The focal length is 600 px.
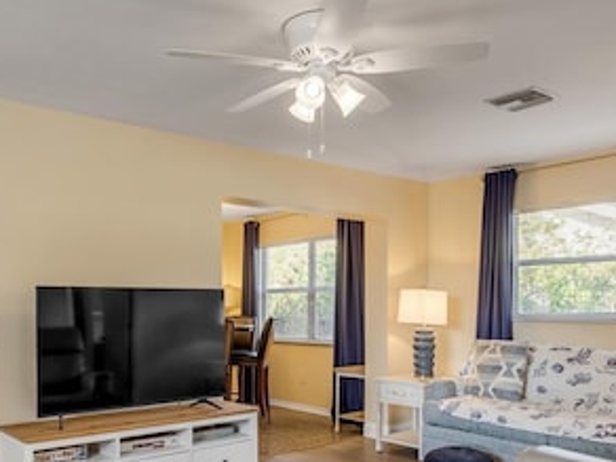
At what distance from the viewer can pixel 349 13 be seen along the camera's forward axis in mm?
2176

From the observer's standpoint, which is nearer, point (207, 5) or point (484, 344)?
point (207, 5)

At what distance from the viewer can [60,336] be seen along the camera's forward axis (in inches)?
129

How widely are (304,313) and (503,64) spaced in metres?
4.60

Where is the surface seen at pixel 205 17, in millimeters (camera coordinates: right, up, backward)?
(-437, 867, -2602)

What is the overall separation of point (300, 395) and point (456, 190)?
304 cm

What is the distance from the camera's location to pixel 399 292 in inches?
225

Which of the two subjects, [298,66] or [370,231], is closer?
[298,66]

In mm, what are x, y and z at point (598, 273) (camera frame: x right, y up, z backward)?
(2317, -374, -5071)

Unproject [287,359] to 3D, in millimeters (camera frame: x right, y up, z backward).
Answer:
(-268, -1626, -7363)

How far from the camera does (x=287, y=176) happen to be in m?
4.94

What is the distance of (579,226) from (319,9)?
357 centimetres

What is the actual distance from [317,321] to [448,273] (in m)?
1.89

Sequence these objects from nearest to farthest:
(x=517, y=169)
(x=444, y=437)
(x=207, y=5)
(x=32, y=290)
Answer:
(x=207, y=5), (x=32, y=290), (x=444, y=437), (x=517, y=169)

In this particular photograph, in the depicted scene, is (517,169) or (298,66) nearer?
(298,66)

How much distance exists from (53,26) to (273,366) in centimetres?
556

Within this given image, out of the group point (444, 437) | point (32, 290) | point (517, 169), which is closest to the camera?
point (32, 290)

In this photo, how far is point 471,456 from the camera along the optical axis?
3844mm

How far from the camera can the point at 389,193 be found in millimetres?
5779

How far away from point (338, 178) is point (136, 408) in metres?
2.64

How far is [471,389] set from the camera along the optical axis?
4.71m

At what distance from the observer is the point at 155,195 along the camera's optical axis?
4.11 m

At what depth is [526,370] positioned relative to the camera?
465cm
